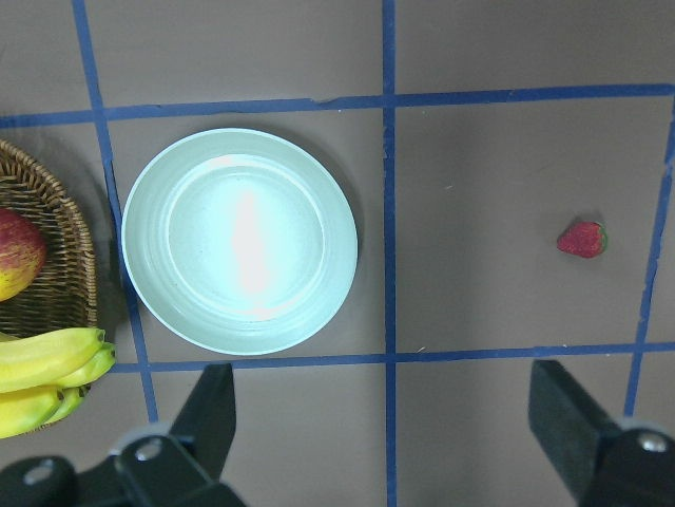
- What's the depth to point (179,369)? Reply in plain English.
- Point (179,369) appears at a camera distance of 47.5 cm.
- How much distance separates the camera from point (501,284)? Reply in plain English.
- Point (501,284) lies at roughly 45.0 cm from the camera.
- dist point (171,131) to point (425,22)? Reply in plain English.
- Measured point to point, point (171,131) and point (425,22) are 22.1 cm apart.
- In terms of distance from the camera, by what margin does point (377,259) exceed point (425,22)? Reply in plain English.
- Point (377,259) sits deeper in the scene than point (425,22), by 5.8 cm.
